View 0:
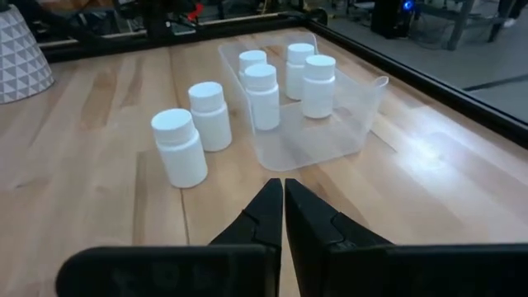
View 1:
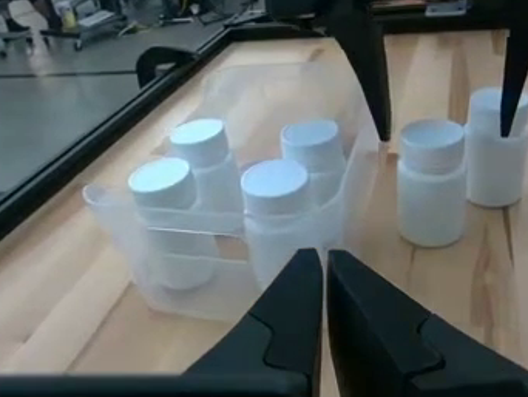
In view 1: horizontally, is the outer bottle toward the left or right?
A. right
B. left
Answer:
A
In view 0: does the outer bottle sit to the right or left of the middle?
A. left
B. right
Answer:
A
